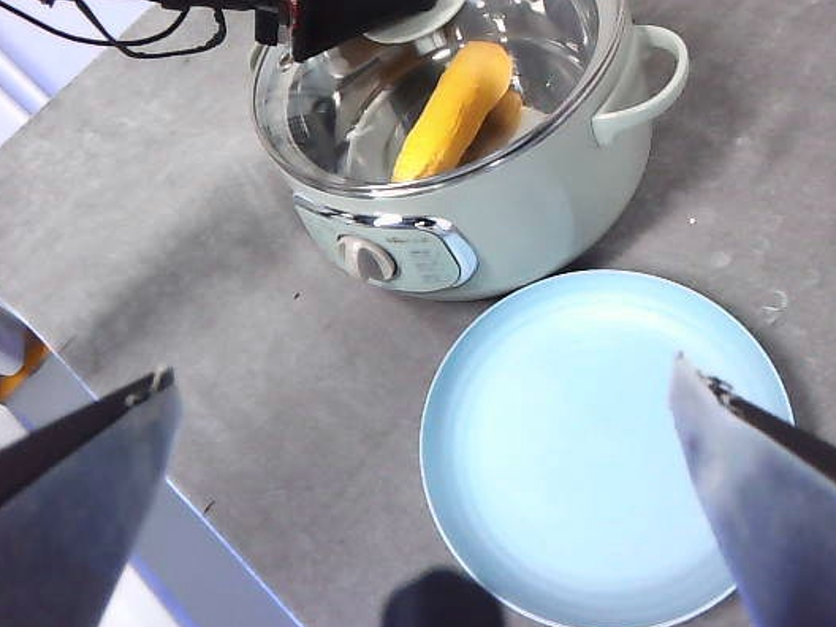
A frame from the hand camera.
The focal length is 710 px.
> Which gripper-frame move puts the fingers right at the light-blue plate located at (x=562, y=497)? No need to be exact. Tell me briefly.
Move 7cm to the right, 20cm down and 20cm forward.
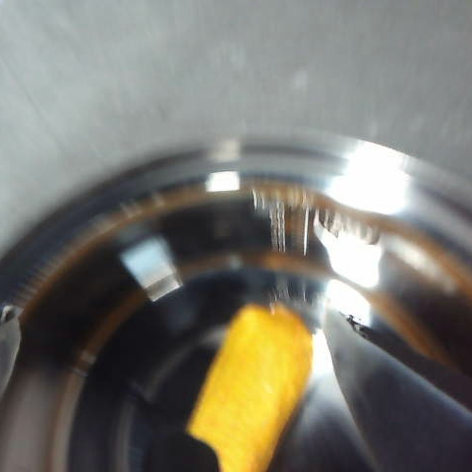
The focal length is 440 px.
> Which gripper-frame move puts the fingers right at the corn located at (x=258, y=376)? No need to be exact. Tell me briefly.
Move 4cm to the right, 5cm down and 4cm forward.
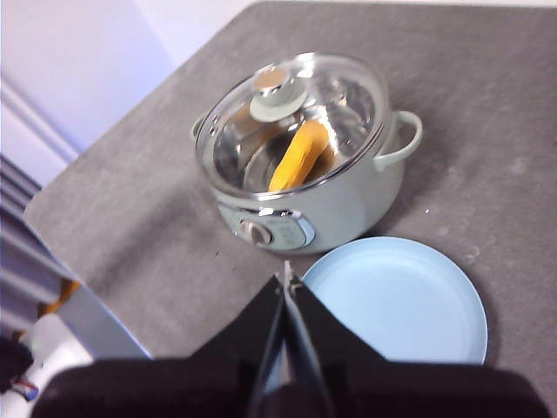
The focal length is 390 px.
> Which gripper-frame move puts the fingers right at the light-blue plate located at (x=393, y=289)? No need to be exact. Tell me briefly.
Move 12cm to the right, 17cm down and 25cm forward.
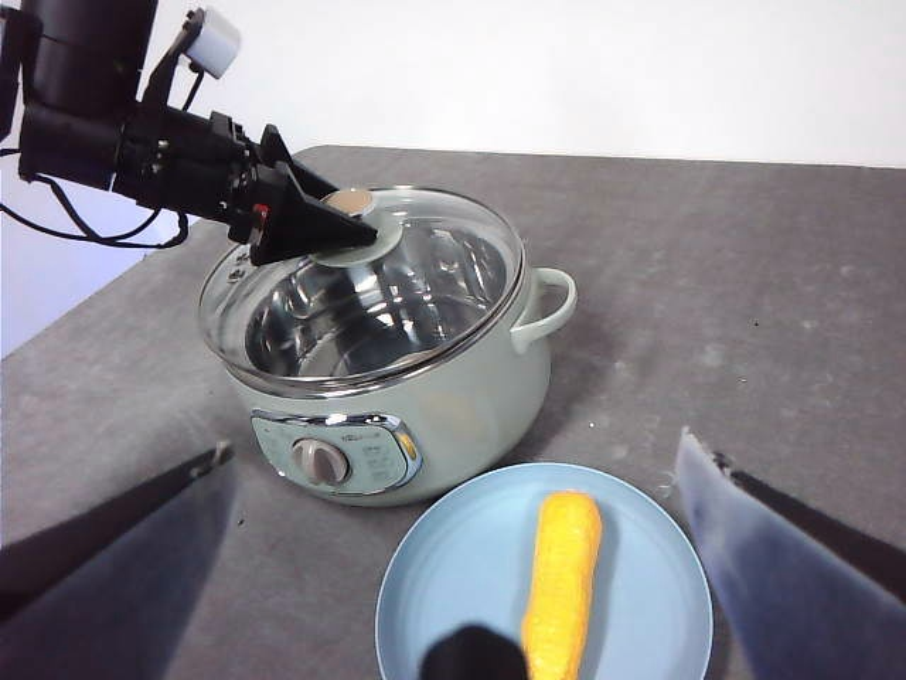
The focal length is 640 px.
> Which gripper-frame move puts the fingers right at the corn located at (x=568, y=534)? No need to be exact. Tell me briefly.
Move 7cm to the right, 19cm down and 21cm forward.
